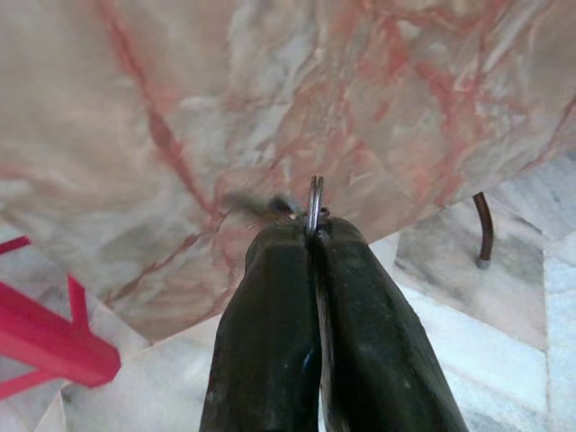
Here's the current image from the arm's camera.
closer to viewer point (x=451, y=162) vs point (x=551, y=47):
Point (x=551, y=47)
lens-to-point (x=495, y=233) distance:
0.881 meters
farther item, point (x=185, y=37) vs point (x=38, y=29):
Point (x=185, y=37)
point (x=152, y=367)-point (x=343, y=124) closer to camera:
Point (x=343, y=124)
